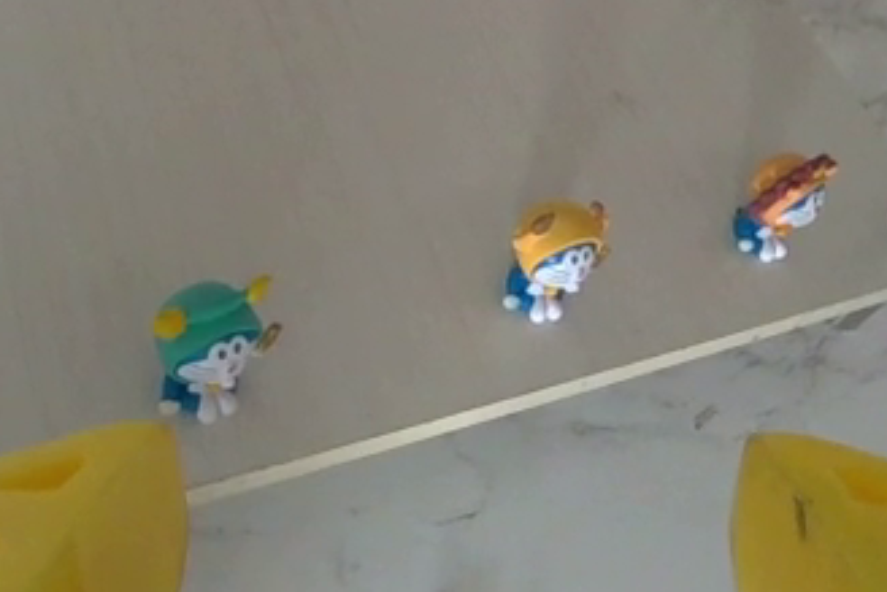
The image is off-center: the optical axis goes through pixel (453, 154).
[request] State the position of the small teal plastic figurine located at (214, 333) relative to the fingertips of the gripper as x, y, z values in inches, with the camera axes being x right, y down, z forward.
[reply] (-2.5, 0.7, 7.4)
